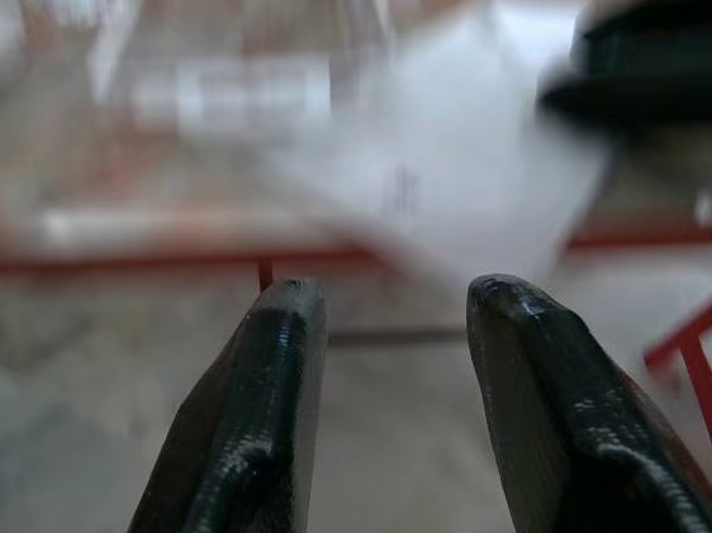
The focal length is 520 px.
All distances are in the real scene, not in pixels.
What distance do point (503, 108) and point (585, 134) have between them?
0.031 m

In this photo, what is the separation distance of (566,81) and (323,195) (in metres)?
0.093

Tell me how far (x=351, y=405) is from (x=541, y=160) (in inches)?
29.80

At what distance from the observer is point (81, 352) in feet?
3.080

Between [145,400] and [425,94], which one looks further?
[145,400]

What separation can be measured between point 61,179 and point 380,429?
75.7 cm

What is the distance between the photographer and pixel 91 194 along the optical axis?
0.541 ft

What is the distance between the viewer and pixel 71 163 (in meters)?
0.175

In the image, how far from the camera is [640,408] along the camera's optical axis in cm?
5.9

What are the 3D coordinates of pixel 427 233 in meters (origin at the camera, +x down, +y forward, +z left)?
(-0.010, 0.150, -0.021)

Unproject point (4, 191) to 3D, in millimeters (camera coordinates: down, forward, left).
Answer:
(-24, 166, 115)

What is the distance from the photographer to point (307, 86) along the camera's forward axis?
196mm

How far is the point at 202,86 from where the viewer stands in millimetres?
199

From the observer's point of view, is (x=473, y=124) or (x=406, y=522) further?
(x=406, y=522)

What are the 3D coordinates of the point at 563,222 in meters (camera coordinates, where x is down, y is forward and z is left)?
(-0.013, 0.153, -0.062)

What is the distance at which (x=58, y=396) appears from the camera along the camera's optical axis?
890 mm

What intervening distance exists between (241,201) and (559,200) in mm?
100

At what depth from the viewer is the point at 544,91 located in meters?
0.185

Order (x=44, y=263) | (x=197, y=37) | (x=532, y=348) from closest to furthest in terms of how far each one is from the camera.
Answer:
(x=532, y=348) < (x=44, y=263) < (x=197, y=37)

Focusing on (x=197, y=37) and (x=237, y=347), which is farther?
(x=197, y=37)

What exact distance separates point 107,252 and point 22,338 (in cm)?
99.1

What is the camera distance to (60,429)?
86.1 centimetres

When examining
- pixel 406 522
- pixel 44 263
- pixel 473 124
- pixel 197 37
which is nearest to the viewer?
pixel 44 263
